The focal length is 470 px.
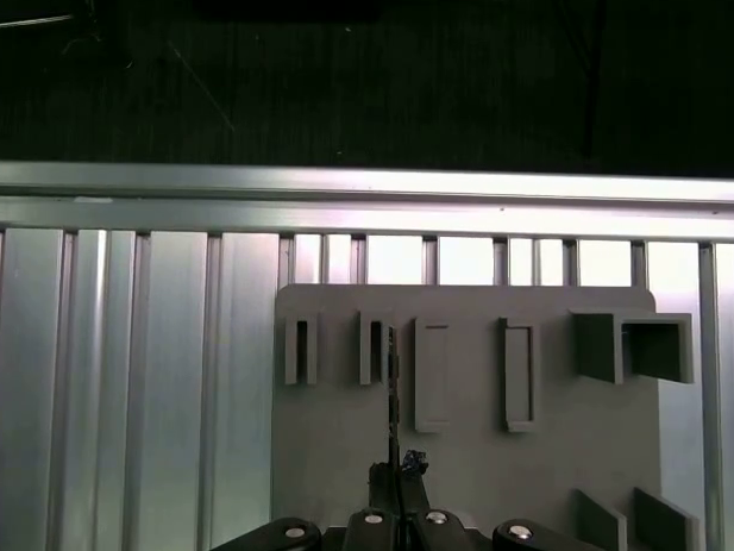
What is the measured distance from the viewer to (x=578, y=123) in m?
1.11

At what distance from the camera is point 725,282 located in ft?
0.87

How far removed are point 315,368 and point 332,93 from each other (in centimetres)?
99.0

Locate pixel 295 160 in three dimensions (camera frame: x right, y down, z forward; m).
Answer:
(-0.164, -0.265, 1.085)

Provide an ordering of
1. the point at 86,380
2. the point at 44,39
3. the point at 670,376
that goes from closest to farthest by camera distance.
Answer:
the point at 670,376, the point at 86,380, the point at 44,39

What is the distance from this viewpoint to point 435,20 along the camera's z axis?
44.03 inches

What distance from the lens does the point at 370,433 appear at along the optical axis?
0.810ft

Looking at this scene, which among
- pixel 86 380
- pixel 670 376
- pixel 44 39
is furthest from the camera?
pixel 44 39

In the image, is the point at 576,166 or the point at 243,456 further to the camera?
the point at 576,166

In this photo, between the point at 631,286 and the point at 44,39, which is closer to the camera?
the point at 631,286

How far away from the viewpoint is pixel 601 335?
0.746ft

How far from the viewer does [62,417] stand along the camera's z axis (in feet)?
0.81

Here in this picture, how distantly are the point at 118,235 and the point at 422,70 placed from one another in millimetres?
1005

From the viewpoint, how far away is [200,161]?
3.541 ft

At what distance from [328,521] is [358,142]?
95.4 centimetres

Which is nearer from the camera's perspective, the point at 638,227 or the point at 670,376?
the point at 670,376

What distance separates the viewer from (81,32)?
108.9 centimetres

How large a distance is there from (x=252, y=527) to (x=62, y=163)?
0.22 meters

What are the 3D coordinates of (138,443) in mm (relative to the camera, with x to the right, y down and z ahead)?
(-122, 89, 247)

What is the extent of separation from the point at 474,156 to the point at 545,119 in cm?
19.3

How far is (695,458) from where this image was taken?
25.7 centimetres

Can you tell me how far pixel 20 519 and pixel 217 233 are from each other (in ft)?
0.60

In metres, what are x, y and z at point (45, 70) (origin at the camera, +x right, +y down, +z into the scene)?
(-0.744, -0.474, 1.080)
